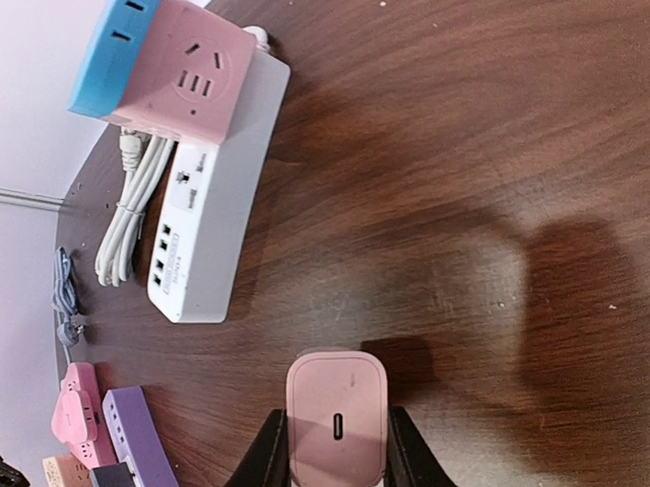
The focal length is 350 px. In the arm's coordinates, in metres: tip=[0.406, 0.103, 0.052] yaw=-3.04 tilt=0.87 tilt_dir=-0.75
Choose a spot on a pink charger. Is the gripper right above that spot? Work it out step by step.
Pink charger: at (337, 396)
Spot straight below the gripper: (335, 425)
Gap right in the picture ≈ 0.005 m
Gap up in the picture ≈ 0.012 m
Picture right, in the arm's axes = (cos(yaw), sin(yaw)) = (cos(-3.04), sin(-3.04)) = (-0.995, -0.101)
Picture up, in the arm's axes = (-sin(yaw), cos(yaw)) = (0.101, -0.995)
Move = gap right × picture right + gap up × picture up = 0.005 × (-0.995, -0.101) + 0.012 × (0.101, -0.995) = (-0.004, -0.012) m
New position = tip + move = (0.406, 0.103) + (-0.004, -0.012) = (0.402, 0.091) m
Distance to move = √((-0.004)² + (-0.012)²) = 0.013 m
Lined up (within 0.02 m)? 0.013 < 0.02, so yes
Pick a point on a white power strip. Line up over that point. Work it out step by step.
White power strip: at (213, 180)
Spot straight below the gripper: (335, 425)
Gap right in the picture ≈ -0.078 m
Gap up in the picture ≈ 0.098 m
Picture right, in the arm's axes = (cos(yaw), sin(yaw)) = (cos(-3.04), sin(-3.04)) = (-0.995, -0.101)
Picture up, in the arm's axes = (-sin(yaw), cos(yaw)) = (0.101, -0.995)
Move = gap right × picture right + gap up × picture up = -0.078 × (-0.995, -0.101) + 0.098 × (0.101, -0.995) = (0.088, -0.090) m
New position = tip + move = (0.406, 0.103) + (0.088, -0.090) = (0.494, 0.013) m
Distance to move = √(0.088² + (-0.090)²) = 0.126 m
Lined up to begin with (within 0.02 m)? 0.126 ≥ 0.02, so no
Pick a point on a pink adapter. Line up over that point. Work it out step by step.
Pink adapter: at (77, 420)
Spot straight below the gripper: (335, 425)
Gap right in the picture ≈ -0.380 m
Gap up in the picture ≈ -0.111 m
Picture right, in the arm's axes = (cos(yaw), sin(yaw)) = (cos(-3.04), sin(-3.04)) = (-0.995, -0.101)
Picture up, in the arm's axes = (-sin(yaw), cos(yaw)) = (0.101, -0.995)
Move = gap right × picture right + gap up × picture up = -0.380 × (-0.995, -0.101) + (-0.111) × (0.101, -0.995) = (0.367, 0.149) m
New position = tip + move = (0.406, 0.103) + (0.367, 0.149) = (0.773, 0.252) m
Distance to move = √(0.367² + 0.149²) = 0.396 m
Lined up to begin with (within 0.02 m)? 0.396 ≥ 0.02, so no
